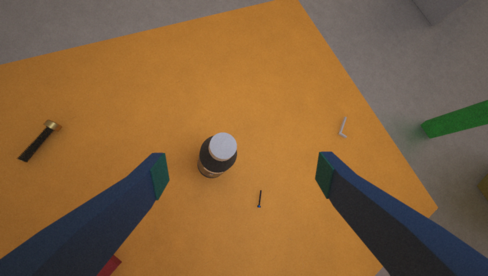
Estimate the straight-line distance from the gripper tips to the hex key at x=341, y=128. Report lengths in centimetres. I estimate 36.5 cm.
Robot, is point x=91, y=67 under 50 cm from your finger tips? Reply YES or NO. YES.
how far is the bolt at x=39, y=140 off the gripper centerline, left or right? Report lengths in centimetres. Probably 27.3 cm left.
To reach the bolt at x=259, y=206, how far do I go left or right, up or down, forward or back? Report lengths in centimetres. Move 2.7 cm right, 17.1 cm down and 16.5 cm forward.
How far does the TCP still need to travel forward to reach the level of the bottle at x=218, y=156? Report lengths in centimetres. 9.7 cm.
The block at x=110, y=267 — how much sideways and how much up or down to line up? Report lengths in centimetres. 16.3 cm left and 18.7 cm down, then it's aligned.
Tell me whether point x=309, y=65 or point x=165, y=53 is closer to the end effector's fingertips. Pretty sure it's point x=165, y=53.
